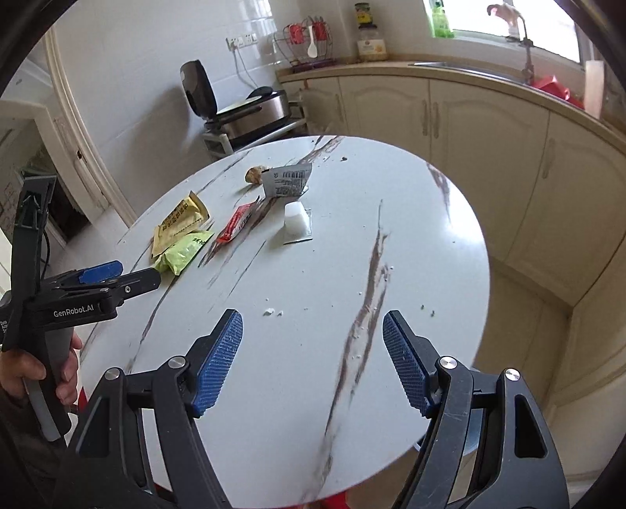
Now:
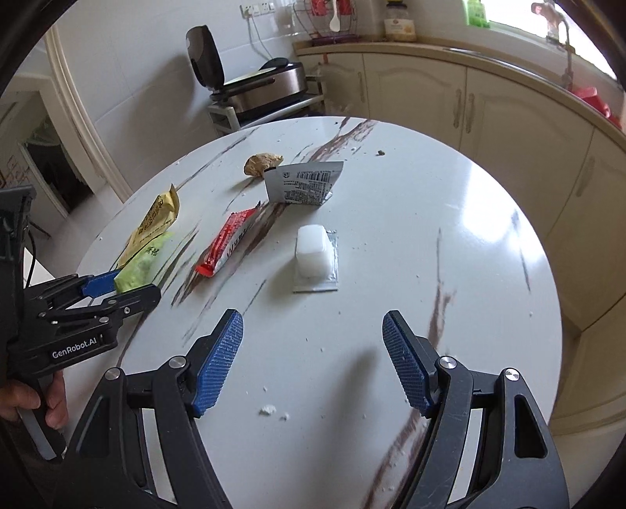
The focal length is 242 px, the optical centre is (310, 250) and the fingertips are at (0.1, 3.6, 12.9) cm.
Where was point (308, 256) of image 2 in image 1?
[292, 219]
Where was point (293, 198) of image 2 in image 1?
[282, 193]
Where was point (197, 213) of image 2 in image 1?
[212, 211]
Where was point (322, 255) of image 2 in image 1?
[301, 218]
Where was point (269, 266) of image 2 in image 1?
[267, 233]
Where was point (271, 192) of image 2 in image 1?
[267, 189]
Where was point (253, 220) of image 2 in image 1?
[255, 209]
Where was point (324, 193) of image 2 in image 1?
[302, 186]
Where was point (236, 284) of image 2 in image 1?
[246, 246]
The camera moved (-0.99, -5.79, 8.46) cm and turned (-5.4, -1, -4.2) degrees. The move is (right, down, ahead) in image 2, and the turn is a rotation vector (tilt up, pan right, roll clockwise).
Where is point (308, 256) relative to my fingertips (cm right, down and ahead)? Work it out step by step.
In image 1: (292, 219)
Lens distortion: small
Corrected for the turn = (292, 219) rotated by (5.4, 1, 4.2) degrees = (299, 194)
Disparity in y = 194 - 256 = -62 px
Pixels from centre = 194 - 250 = -56 px
Depth = (focal length · move down - pixels from centre · move ahead) / disparity = (242 · (-5.79) - (-56) · 8.46) / (-62) = (-1401.18 - (-473.76)) / (-62) = -927.42 / (-62) = 15.0 cm
Right of the camera = (x - centre x) · depth / focal length = (308 - 310) · 15.0 / 242 = -0.1 cm
Down from the camera = (y - centre y) · depth / focal length = (256 - 250) · 15.0 / 242 = 0.4 cm
From the fingertips = (right, down, depth) - fingertips = (-0.1, 0.4, 15.0) - (0.1, 3.6, 12.9) = (-0.2, -3.2, 2.1) cm
Between the fingers? no
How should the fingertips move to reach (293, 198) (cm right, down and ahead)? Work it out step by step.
In image 1: (282, 193)
Lens distortion: too large to triangulate
Estimated depth ≈ 20.7 cm
Right of the camera = (x - centre x) · depth / focal length = (293 - 310) · 20.7 / 242 = -1.5 cm
Down from the camera = (y - centre y) · depth / focal length = (198 - 250) · 20.7 / 242 = -4.4 cm
From the fingertips = (right, down, depth) - fingertips = (-1.5, -4.4, 20.7) - (0.1, 3.6, 12.9) = (-1.6, -8.0, 7.8) cm
Between the fingers? no
